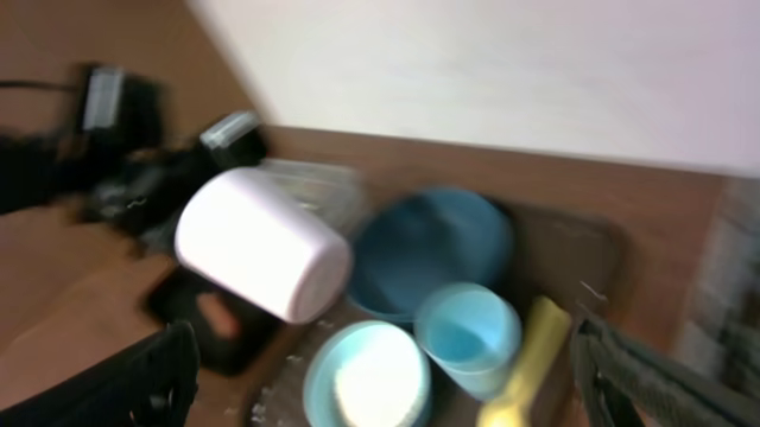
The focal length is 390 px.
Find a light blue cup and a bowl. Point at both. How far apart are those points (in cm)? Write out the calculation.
Light blue cup: at (468, 333), depth ≈ 36.6 cm
Bowl: at (434, 243), depth ≈ 51.5 cm
Difference in the image plane ≈ 7.5 cm
Depth difference = 51.5 - 36.6 = 14.9 cm
Straight-line distance = √(difference in the image plane² + depth difference²) = √(7.5² + 14.9²) = 16.7 cm
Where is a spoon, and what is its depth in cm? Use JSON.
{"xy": [520, 389], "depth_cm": 34.5}
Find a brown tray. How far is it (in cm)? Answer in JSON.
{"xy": [568, 254], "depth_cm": 42.8}
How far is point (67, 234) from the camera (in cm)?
80.6
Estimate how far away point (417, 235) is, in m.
0.533
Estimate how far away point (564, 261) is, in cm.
42.3
